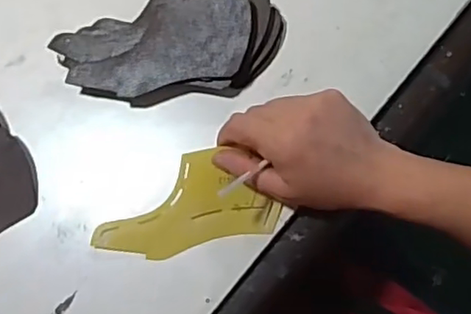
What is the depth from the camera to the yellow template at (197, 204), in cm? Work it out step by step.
Edges: (92, 247), (279, 203)
Physical span parallel to the image plane ≈ 14.6 cm
Apparent span = √((279 - 92)² + (247 - 203)²) = 192 px
Focal length ≈ 570 px
Depth = focal length × physical span / apparent span = 570 × 14.6 / 192 = 43.3 cm
